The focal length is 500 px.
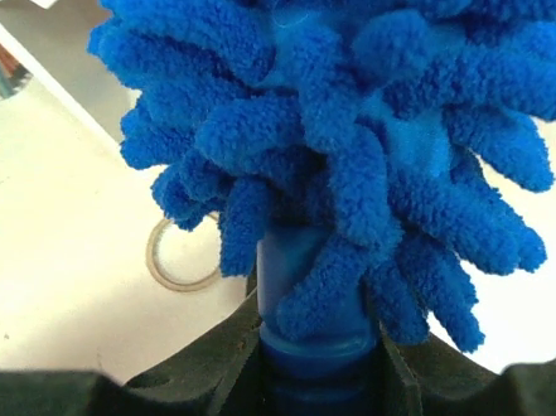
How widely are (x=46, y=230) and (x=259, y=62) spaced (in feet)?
1.781

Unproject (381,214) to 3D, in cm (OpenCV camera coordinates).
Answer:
(1.6, 0.1, 7.7)

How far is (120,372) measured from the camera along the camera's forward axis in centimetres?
48.5

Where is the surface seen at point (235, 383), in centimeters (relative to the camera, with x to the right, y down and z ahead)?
(-0.6, 2.6, 7.4)

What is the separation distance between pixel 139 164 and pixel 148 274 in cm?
43.4

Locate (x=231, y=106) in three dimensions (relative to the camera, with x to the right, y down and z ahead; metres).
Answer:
(-0.007, -0.017, 0.083)

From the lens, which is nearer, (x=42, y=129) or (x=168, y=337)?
(x=168, y=337)

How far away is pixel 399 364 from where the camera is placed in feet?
0.266

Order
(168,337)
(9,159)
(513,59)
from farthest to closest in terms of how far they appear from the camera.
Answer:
(9,159), (168,337), (513,59)

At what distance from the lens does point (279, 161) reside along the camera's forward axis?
0.284 ft

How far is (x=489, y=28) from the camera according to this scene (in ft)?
0.252

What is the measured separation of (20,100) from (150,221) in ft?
0.829

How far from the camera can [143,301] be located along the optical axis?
50.9 centimetres

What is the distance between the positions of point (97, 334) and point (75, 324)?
2.8 centimetres

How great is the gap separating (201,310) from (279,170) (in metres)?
0.427

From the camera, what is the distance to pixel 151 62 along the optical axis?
0.087m

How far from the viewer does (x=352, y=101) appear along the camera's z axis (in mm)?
77

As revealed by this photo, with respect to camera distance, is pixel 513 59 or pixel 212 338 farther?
pixel 212 338

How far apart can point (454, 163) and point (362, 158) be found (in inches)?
0.88

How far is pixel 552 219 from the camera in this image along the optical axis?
1.503 ft

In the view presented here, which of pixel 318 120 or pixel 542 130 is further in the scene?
pixel 542 130

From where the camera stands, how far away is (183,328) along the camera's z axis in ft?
1.607

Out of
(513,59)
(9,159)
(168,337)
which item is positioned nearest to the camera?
(513,59)
